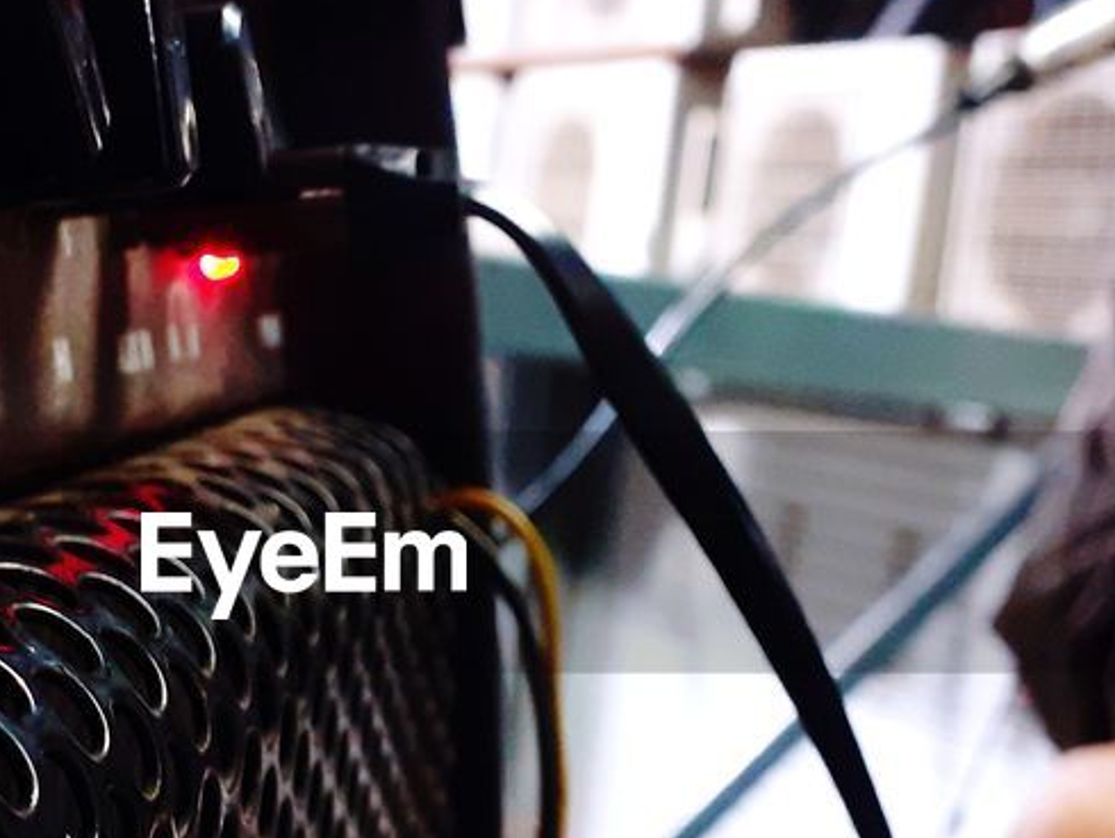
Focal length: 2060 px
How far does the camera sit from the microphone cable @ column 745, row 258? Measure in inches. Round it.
36 inches
